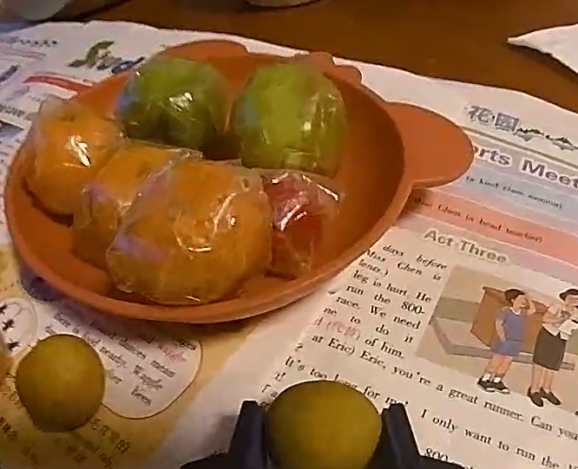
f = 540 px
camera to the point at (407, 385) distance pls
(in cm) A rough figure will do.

14 cm

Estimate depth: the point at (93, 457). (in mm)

128 mm

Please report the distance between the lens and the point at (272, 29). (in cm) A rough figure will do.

32 cm

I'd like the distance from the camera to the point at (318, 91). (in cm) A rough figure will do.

17 cm

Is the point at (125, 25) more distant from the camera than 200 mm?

yes

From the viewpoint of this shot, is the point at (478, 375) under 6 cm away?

no

